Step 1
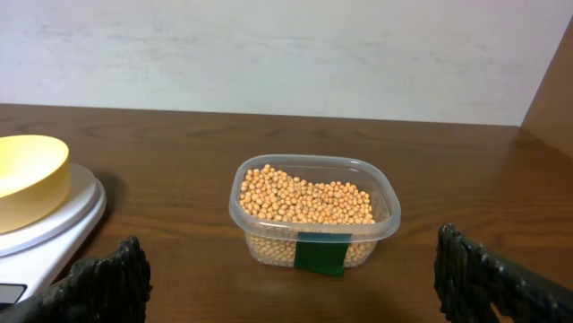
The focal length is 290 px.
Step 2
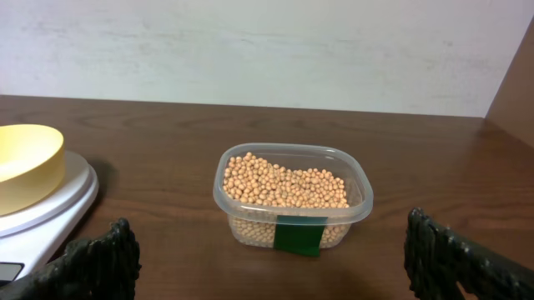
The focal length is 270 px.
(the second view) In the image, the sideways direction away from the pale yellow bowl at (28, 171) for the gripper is right.
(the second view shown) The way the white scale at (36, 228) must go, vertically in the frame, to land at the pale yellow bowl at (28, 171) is up.
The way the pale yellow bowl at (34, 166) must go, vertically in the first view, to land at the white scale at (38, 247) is down.
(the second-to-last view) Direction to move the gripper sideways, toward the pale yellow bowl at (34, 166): left.
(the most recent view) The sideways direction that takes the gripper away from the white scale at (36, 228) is right.
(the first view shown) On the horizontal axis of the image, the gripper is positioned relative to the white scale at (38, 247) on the right.
